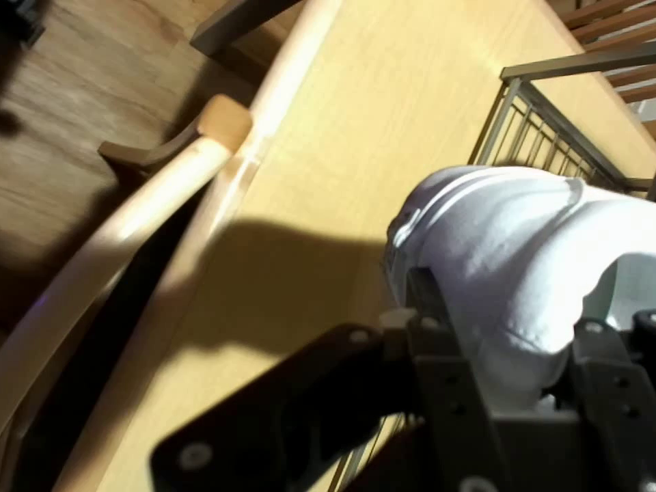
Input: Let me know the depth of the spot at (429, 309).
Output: about 13.5 cm
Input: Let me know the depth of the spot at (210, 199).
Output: about 45.6 cm
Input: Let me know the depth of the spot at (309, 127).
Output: about 48.1 cm
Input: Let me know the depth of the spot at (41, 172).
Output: about 101.7 cm
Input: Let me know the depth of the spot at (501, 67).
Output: about 58.0 cm
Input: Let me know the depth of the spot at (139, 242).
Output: about 32.5 cm
